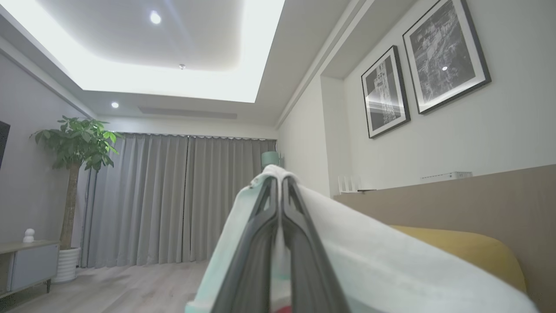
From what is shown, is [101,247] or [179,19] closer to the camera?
[179,19]

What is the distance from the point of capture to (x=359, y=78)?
1992mm

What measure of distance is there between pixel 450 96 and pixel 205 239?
3.34m

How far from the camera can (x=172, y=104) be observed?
3089mm

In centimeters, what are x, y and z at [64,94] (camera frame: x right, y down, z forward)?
(-260.0, -87.3, 245.6)

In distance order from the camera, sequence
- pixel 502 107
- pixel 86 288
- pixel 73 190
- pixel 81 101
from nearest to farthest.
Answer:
pixel 502 107, pixel 86 288, pixel 73 190, pixel 81 101

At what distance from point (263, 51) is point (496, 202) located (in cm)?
224.0

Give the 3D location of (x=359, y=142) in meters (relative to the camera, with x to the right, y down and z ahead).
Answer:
(0.757, -0.213, 1.968)

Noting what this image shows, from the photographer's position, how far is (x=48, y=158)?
228.6 cm

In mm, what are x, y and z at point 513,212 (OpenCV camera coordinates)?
(824, 165, 696)

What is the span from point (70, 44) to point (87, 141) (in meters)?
1.00

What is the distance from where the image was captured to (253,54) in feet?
7.57

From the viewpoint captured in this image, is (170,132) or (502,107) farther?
(170,132)

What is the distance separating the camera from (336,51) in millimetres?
1881

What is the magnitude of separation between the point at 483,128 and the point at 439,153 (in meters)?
0.26

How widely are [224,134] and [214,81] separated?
1064 millimetres

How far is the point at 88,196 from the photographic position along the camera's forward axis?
2977 millimetres

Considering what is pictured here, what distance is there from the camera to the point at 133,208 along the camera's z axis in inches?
122.27

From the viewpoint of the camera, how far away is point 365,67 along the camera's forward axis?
6.236 ft

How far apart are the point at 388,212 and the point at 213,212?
2.75 metres

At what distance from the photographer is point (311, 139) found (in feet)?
7.84

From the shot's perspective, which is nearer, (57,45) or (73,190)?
(57,45)

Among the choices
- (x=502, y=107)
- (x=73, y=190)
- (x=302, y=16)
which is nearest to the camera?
(x=502, y=107)
